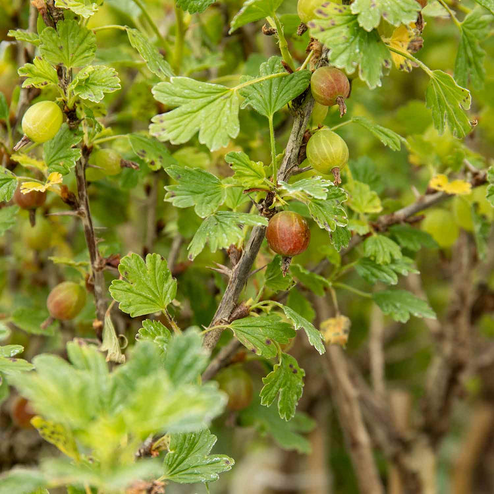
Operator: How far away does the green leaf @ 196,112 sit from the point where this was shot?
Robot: ~30.0 centimetres
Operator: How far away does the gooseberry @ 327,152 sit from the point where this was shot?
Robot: ~29.6 centimetres
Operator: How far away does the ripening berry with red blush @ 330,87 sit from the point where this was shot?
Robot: ~28.9 centimetres
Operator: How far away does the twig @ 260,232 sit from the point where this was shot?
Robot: ~30.5 centimetres
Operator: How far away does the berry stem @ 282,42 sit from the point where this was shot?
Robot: ~30.3 centimetres
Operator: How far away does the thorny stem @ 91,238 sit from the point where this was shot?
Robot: ~33.9 centimetres
